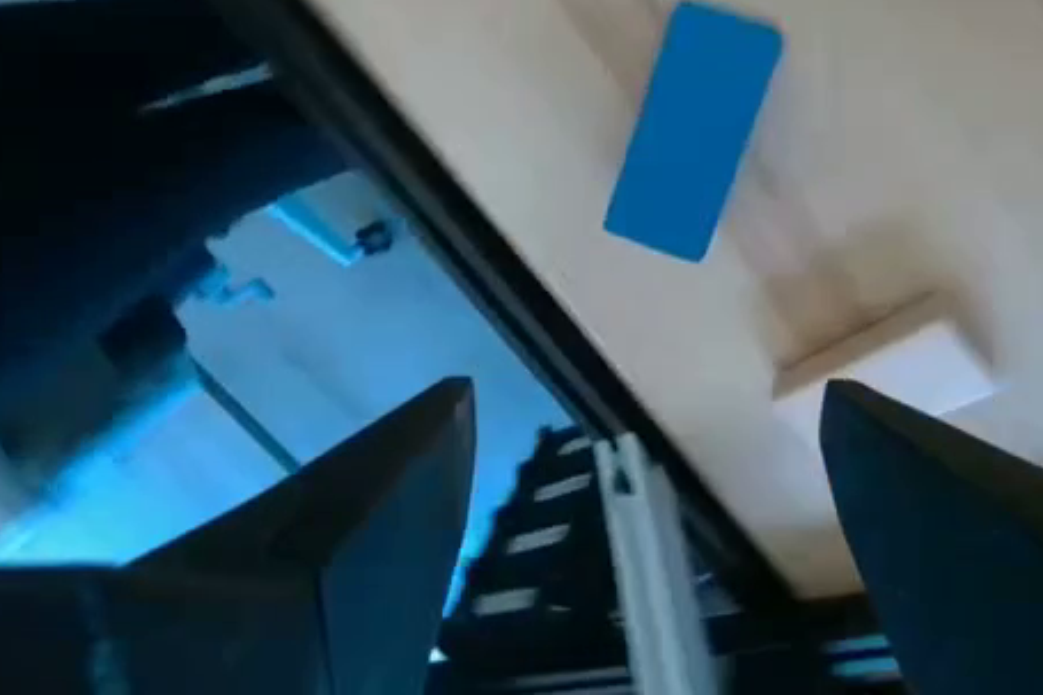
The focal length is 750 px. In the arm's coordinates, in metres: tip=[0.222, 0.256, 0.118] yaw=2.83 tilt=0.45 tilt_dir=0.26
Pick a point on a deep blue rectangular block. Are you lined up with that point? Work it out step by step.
Deep blue rectangular block: pixel (718, 49)
Where the gripper would land: (799, 106)
Error right in the image ≈ -0.023 m
Error up in the image ≈ 0.017 m
Image right, in the arm's axes = (cos(yaw), sin(yaw)) = (cos(2.83), sin(2.83)) = (-0.952, 0.307)
Image up, in the arm's axes = (-sin(yaw), cos(yaw)) = (-0.307, -0.952)
Move = error right · image right + error up · image up = -0.023 · (-0.952, 0.307) + 0.017 · (-0.307, -0.952) = (0.017, -0.023) m
Goal = tip + move = (0.222, 0.256) + (0.017, -0.023) = (0.239, 0.233) m
Length of the move = √(0.017² + (-0.023)²) = 0.029 m
Lined up (within 0.02 m)? 0.029 ≥ 0.02, so no
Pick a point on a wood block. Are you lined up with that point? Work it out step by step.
Wood block: pixel (913, 358)
Where the gripper would land: (799, 106)
Error right in the image ≈ 0.046 m
Error up in the image ≈ -0.069 m
Image right, in the arm's axes = (cos(yaw), sin(yaw)) = (cos(2.83), sin(2.83)) = (-0.952, 0.307)
Image up, in the arm's axes = (-sin(yaw), cos(yaw)) = (-0.307, -0.952)
Move = error right · image right + error up · image up = 0.046 · (-0.952, 0.307) + (-0.069) · (-0.307, -0.952) = (-0.023, 0.080) m
Goal = tip + move = (0.222, 0.256) + (-0.023, 0.080) = (0.199, 0.336) m
Length of the move = √((-0.023)² + 0.080²) = 0.083 m
Lined up (within 0.02 m)? 0.083 ≥ 0.02, so no
